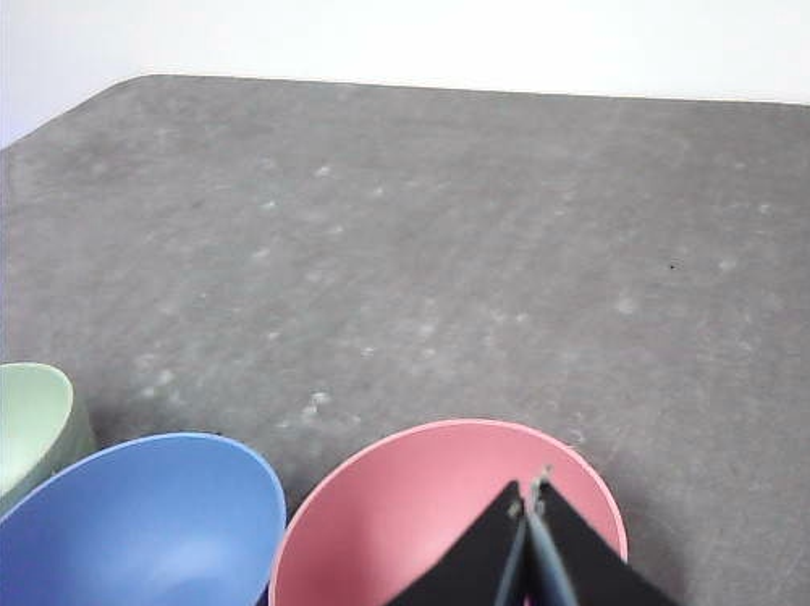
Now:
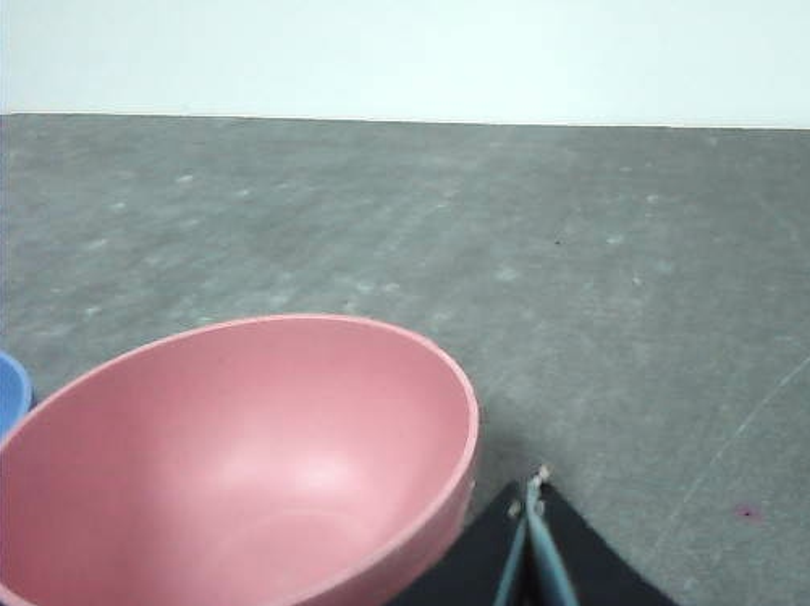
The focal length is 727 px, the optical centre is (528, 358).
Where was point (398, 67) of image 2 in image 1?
[512, 39]
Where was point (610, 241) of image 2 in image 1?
[723, 266]
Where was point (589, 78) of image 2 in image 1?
[704, 53]
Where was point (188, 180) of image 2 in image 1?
[326, 172]
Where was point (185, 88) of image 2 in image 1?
[307, 55]
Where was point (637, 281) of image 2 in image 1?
[749, 320]
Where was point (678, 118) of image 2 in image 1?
[794, 94]
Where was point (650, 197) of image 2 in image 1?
[763, 207]
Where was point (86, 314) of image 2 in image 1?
[269, 339]
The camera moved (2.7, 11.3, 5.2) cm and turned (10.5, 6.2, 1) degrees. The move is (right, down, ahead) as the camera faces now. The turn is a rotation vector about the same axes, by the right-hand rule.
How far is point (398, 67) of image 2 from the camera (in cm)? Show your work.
Match in image 1: (512, 39)
Lens distortion: small
With the camera's turn undone = (512, 39) rotated by (-10.5, -6.2, -1) degrees = (432, 187)
Disparity in y = 187 - 67 = 120 px
Pixels from centre = 187 - 358 = -171 px
Depth = (focal length · move down - pixels from centre · move ahead) / disparity = (727 · 11.3 - (-171) · 5.2) / 120 = (8215.1 - (-889.2)) / 120 = 9104.3 / 120 = 75.9 cm
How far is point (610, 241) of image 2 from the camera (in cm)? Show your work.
Match in image 1: (723, 266)
Lens distortion: small
With the camera's turn undone = (723, 266) rotated by (-10.5, -6.2, -1) degrees = (639, 398)
Disparity in y = 398 - 241 = 157 px
Pixels from centre = 398 - 358 = 40 px
Depth = (focal length · move down - pixels from centre · move ahead) / disparity = (727 · 11.3 - 40 · 5.2) / 157 = (8215.1 - 208) / 157 = 8007.1 / 157 = 51.0 cm
